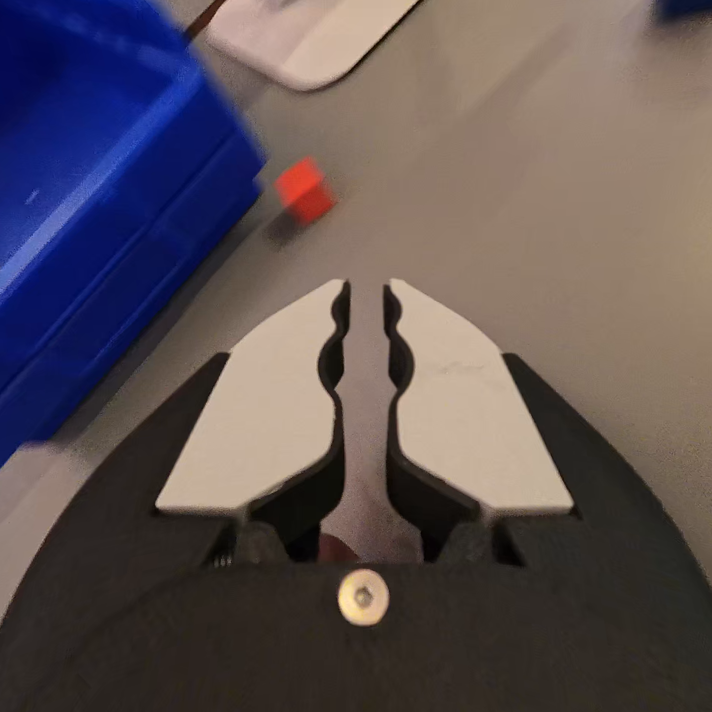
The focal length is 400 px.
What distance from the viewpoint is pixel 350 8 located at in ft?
0.819

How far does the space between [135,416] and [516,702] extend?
0.714 feet

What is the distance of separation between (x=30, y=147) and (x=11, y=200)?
4.9 cm

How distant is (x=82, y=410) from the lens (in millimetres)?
233

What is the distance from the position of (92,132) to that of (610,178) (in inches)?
12.73

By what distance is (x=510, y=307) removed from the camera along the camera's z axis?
0.542 ft

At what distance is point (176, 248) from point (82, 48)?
0.620 ft

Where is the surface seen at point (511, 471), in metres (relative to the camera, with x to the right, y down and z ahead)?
(0.027, 0.019, 0.070)

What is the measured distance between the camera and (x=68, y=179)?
0.265 meters

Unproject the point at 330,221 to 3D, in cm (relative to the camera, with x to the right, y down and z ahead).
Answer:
(-1.3, -7.4, 21.0)

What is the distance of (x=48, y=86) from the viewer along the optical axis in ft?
1.018

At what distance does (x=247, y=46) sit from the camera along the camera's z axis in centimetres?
27.7

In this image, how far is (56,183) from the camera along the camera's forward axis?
26.8 centimetres

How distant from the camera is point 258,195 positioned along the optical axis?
229 millimetres

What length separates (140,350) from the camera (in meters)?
0.231

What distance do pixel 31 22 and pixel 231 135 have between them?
260 mm

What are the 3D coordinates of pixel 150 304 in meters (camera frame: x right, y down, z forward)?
(-0.110, -0.030, 0.220)
